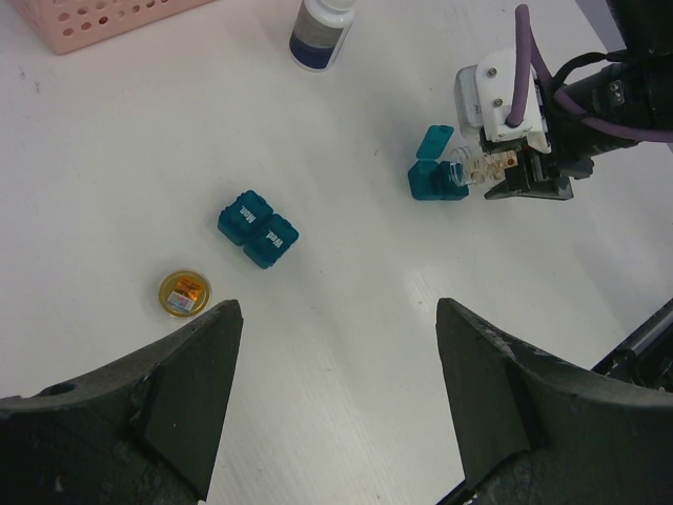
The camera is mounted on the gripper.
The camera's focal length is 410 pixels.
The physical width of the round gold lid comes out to 3.5 cm.
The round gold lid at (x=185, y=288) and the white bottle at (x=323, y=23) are 26.4 cm apart.
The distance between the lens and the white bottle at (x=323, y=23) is 37.1 cm.
